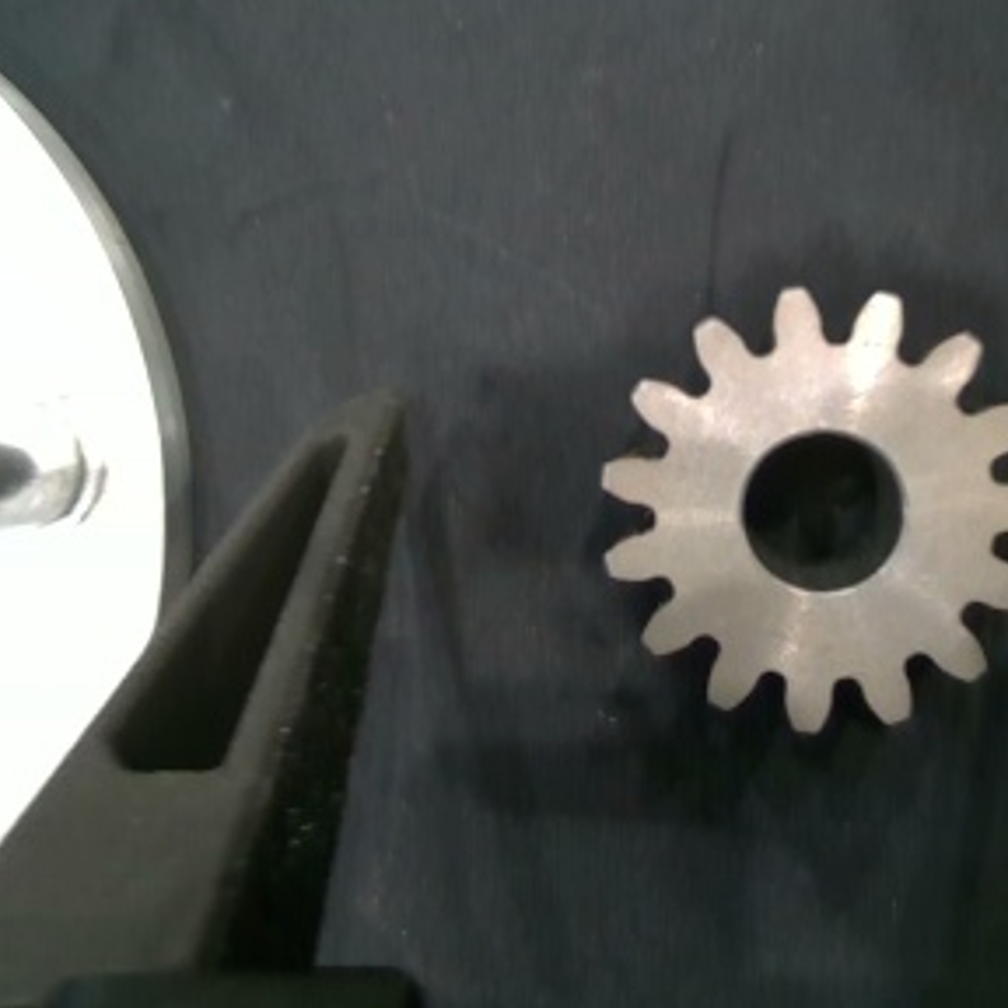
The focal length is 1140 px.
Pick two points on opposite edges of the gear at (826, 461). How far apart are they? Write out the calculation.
Actual size ≈ 3.6 cm
Edge pixels: (820, 322), (836, 686)
Size in the image = √((836 - 820)² + (686 - 322)²) = 364 px
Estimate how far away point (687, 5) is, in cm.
12.8
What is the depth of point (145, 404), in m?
0.131
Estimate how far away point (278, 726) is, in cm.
8.0
